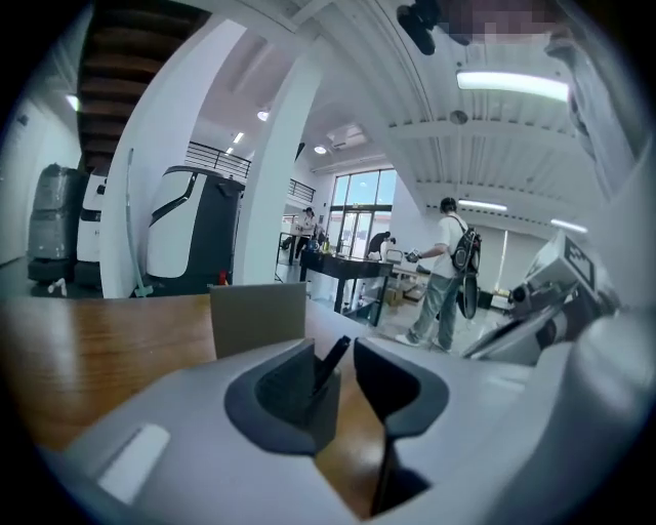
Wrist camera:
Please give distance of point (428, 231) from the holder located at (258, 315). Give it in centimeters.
562
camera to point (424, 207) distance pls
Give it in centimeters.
429
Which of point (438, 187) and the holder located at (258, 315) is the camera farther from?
point (438, 187)
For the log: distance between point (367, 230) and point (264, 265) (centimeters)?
558
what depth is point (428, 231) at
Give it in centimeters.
455
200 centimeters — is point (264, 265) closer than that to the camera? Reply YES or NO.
YES
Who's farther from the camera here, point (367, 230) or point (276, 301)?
point (367, 230)
